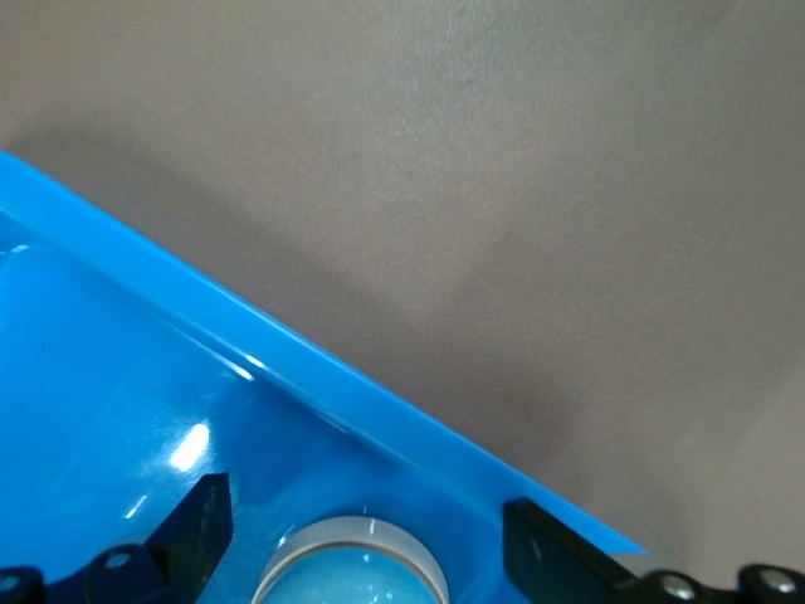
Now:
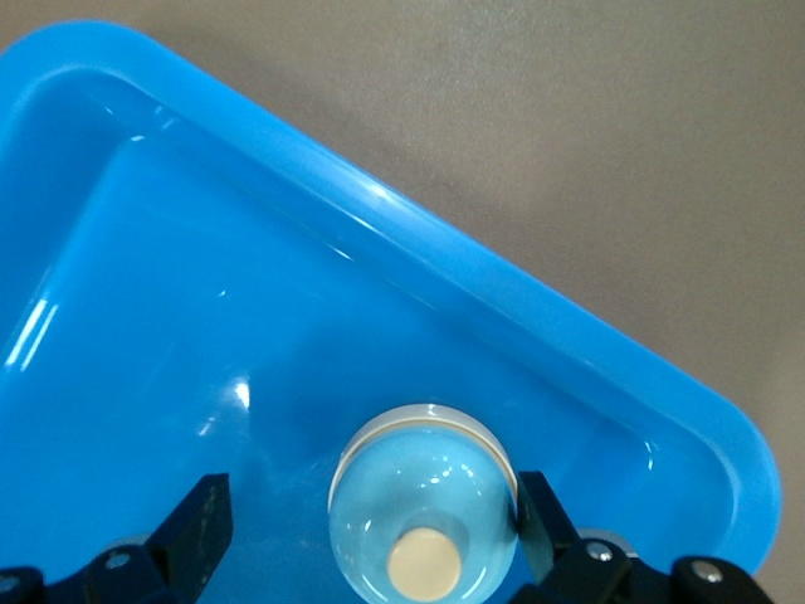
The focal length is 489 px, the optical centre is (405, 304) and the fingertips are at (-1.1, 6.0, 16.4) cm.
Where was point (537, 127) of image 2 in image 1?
[457, 242]
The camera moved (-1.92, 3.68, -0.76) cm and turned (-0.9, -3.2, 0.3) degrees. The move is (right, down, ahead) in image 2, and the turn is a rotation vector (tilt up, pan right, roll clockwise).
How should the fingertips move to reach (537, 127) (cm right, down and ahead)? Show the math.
In image 1: (457, 242)
Lens distortion: small
With the camera's turn undone = (457, 242) rotated by (0.9, 3.2, -0.3) degrees = (485, 233)
Shift in y = 233 - 127 = 106 px
Pixels from centre = 233 - 304 = -71 px
Depth = (focal length * move down - pixels from centre * move ahead) / shift = (489 * 3.68 - (-71) * (-0.76)) / 106 = (1799.52 - 53.96) / 106 = 1745.56 / 106 = 16.5 cm
Right of the camera = (x - centre x) * depth / focal length = (537 - 405) * 16.5 / 489 = 4.5 cm
Down from the camera = (y - centre y) * depth / focal length = (127 - 304) * 16.5 / 489 = -6.0 cm
Offset = (right, down, depth) - fingertips = (4.5, -6.0, 16.5) - (-1.1, 6.0, 16.4) = (5.6, -12.0, 0.1) cm
If I closed now, would that point be between the fingertips? no
